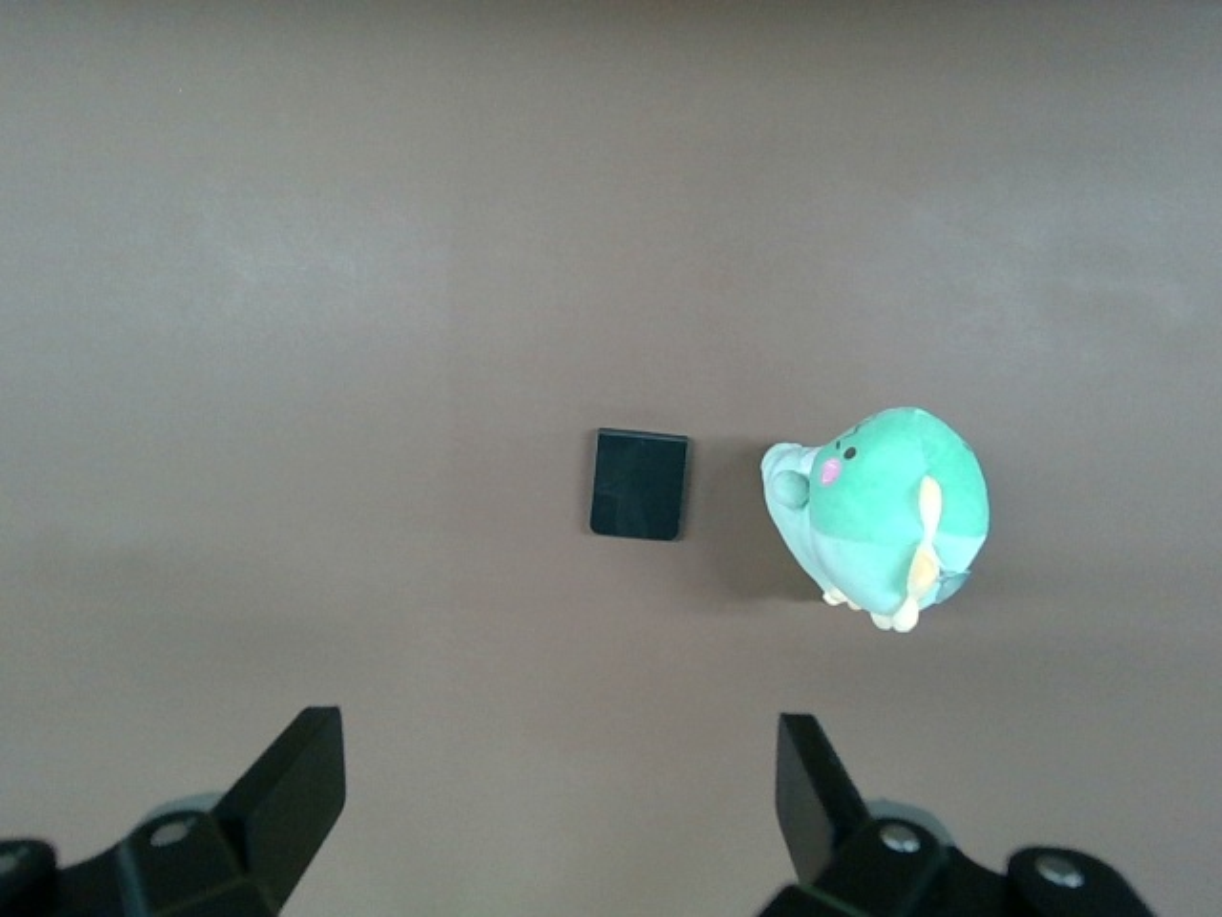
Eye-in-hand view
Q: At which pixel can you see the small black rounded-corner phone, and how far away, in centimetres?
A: (638,482), 59.7 cm
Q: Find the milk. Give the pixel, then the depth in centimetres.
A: not in the image
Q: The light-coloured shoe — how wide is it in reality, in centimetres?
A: not in the image
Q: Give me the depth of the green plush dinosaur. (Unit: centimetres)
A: roughly 42.1 cm
